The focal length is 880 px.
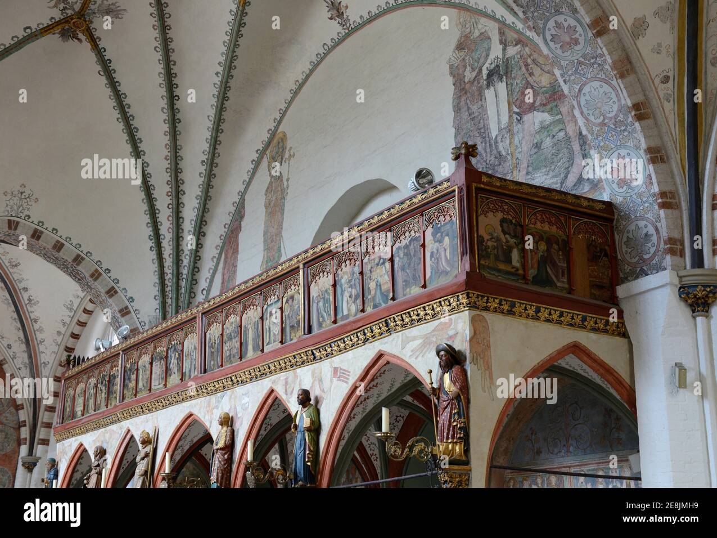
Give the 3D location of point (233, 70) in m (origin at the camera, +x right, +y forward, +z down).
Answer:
(-2.47, 17.41, -3.94)

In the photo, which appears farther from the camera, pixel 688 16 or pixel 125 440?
pixel 125 440

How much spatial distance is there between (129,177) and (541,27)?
11060 millimetres

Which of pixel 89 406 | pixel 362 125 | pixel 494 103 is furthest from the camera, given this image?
pixel 89 406

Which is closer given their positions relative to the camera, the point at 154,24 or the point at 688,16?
the point at 688,16

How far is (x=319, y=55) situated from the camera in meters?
16.4

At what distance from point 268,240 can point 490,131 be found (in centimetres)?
629

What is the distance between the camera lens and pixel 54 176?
747 inches

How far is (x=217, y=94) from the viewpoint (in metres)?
17.7

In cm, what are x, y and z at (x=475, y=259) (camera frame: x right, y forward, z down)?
(118, 883, -10)

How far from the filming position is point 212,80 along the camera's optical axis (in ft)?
57.9

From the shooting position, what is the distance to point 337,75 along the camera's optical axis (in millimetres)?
15900

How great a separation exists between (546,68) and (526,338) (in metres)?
4.08

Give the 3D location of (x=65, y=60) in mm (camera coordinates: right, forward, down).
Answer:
(-5817, 17454, -4137)

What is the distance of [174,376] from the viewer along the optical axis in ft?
47.7

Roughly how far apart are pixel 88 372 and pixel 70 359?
78.3 inches

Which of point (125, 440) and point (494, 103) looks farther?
point (125, 440)

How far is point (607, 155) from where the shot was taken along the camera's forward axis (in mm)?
10218

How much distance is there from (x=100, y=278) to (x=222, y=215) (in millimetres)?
3232

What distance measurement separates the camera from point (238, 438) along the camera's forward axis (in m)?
12.4

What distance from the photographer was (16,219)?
18.8 metres

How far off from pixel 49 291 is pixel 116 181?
7969mm
